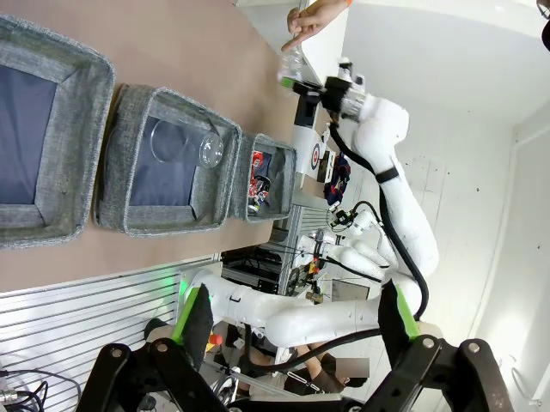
- How far from the camera would you say the surface at (315, 236) is (meters)?
- roughly 2.22 m
- Find the distance between the surface at (253, 226) and the camera. [meters]
- roughly 0.98 m
- Is the surface at (218, 15) nearer to the point the photo was taken from than the surface at (203, 106)? (yes/no)
- no
- depth of the surface at (444, 331)
[meters]
- roughly 3.00 m
